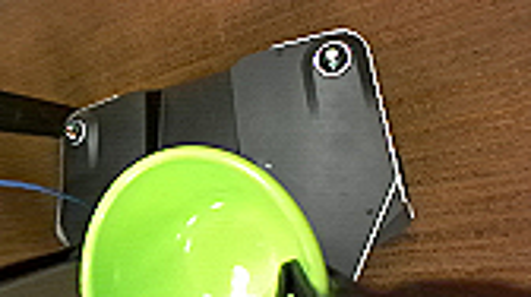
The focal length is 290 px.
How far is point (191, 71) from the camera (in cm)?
70.8
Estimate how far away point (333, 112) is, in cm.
42.9
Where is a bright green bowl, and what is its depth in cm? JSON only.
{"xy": [191, 229], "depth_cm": 17.0}
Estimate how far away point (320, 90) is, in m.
0.440
